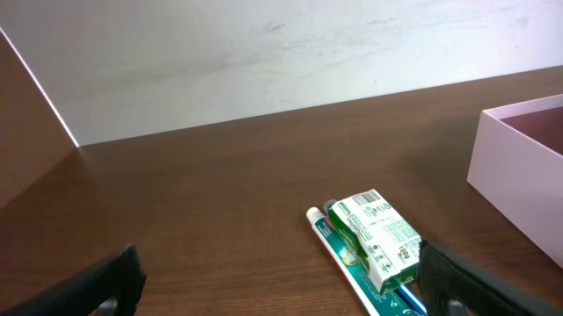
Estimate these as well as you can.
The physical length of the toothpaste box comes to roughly 86 millimetres.
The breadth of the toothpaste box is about 53 millimetres.
